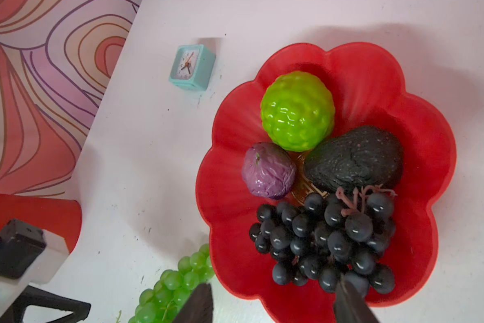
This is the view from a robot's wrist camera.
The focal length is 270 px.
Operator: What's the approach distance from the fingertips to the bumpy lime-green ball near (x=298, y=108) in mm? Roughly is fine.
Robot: 186 mm
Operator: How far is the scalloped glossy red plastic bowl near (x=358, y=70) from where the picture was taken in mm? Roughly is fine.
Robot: 273 mm
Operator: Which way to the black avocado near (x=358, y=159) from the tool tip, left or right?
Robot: right
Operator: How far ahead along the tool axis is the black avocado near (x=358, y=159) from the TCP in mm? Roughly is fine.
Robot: 141 mm
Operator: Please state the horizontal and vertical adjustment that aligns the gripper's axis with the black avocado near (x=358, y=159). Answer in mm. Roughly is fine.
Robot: 67 mm to the right, 30 mm down
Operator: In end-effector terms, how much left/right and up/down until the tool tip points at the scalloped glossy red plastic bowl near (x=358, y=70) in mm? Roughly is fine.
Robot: 78 mm to the right, 24 mm up
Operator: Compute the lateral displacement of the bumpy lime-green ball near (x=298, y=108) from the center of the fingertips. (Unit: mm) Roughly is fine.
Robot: 18 mm to the right
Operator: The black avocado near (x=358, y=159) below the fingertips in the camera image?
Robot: no
